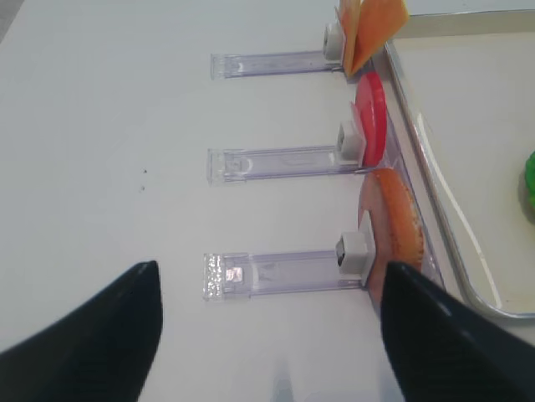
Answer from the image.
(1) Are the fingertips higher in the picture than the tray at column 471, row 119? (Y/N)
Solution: N.
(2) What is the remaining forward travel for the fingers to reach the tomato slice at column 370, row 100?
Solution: Roughly 23.5 cm.
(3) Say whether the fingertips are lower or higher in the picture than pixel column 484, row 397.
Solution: Higher.
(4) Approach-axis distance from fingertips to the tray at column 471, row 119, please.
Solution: Roughly 31.0 cm.
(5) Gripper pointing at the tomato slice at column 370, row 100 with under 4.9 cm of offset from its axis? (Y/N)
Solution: N.
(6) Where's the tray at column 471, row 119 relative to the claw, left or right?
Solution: Right.
